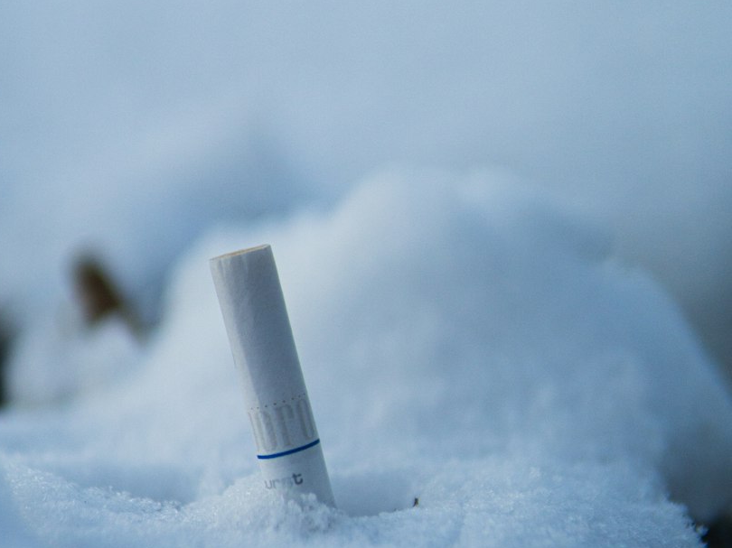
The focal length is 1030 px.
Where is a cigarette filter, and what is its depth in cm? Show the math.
Location: (270, 372)
Edge pixels: (236, 250), (302, 494)
Size in pixels = √((302 − 236)² + (494 − 250)²) = 253 px
Actual size ≈ 3.0 cm
Depth = focal length × actual size ÷ size in pixels = 1030 × 3.0 ÷ 253 = 12.2 cm
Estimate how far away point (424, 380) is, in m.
0.161
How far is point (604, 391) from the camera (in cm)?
15.9
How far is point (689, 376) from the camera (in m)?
0.168
